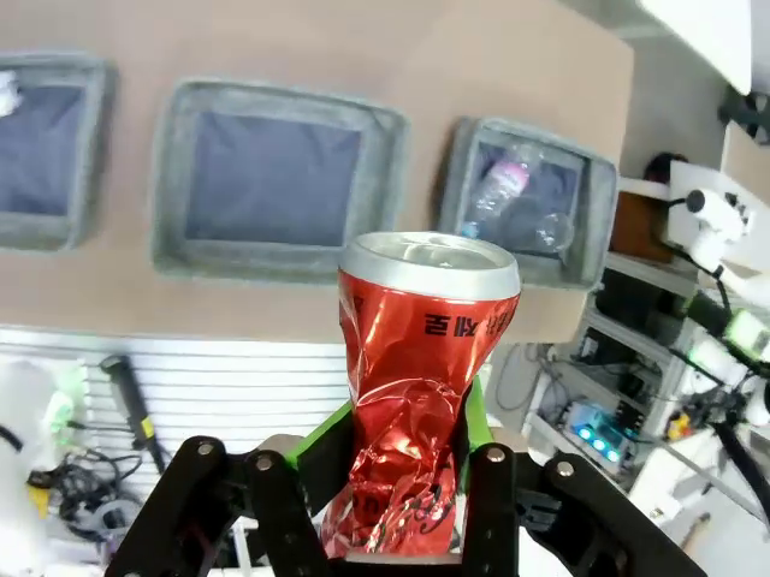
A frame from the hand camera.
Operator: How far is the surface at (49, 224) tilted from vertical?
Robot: 61 deg
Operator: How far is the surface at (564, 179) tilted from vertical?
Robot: 84 deg
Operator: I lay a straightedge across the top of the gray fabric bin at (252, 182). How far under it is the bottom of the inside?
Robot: 0.06m
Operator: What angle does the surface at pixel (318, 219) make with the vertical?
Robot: 88 deg
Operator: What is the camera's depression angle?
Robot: 63 deg
